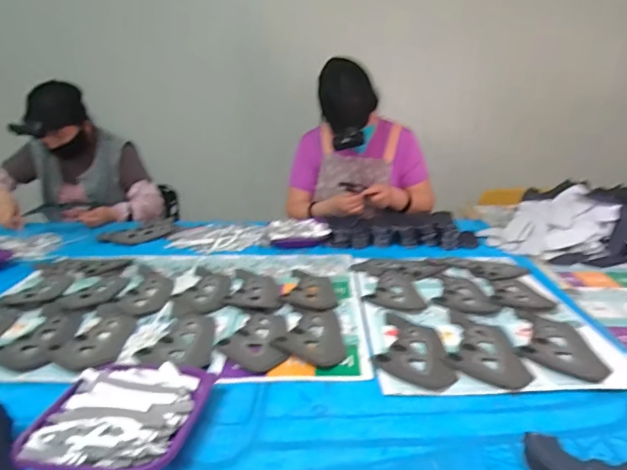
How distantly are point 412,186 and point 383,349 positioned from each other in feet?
3.240

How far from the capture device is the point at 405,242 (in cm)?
119.1

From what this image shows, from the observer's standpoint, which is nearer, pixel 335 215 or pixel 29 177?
pixel 335 215

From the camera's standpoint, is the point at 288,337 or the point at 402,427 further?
the point at 288,337

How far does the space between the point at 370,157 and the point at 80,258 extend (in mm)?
984

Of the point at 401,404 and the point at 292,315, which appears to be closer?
the point at 401,404

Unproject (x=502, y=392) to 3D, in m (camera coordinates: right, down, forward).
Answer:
(0.264, 0.221, 0.595)

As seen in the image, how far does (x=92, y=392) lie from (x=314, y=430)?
11.31 inches

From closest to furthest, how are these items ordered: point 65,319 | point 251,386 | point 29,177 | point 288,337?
point 251,386 → point 288,337 → point 65,319 → point 29,177

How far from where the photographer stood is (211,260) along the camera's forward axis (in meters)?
1.120

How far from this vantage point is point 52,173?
67.37 inches

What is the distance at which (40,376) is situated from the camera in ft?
2.160

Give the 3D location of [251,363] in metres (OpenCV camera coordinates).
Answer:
(-0.097, 0.202, 0.676)

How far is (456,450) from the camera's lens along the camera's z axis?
501 millimetres

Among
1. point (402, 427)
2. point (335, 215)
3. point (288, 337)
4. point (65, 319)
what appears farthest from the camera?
point (335, 215)

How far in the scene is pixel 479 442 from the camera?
1.675 ft

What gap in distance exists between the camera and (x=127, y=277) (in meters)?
0.989

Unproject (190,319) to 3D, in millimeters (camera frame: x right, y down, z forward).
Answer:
(-227, 156, 807)

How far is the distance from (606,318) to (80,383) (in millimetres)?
891

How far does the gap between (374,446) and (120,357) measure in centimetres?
42.6

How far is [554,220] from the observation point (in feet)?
4.020

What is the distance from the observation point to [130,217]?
158.7 cm

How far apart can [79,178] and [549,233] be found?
156.1 cm
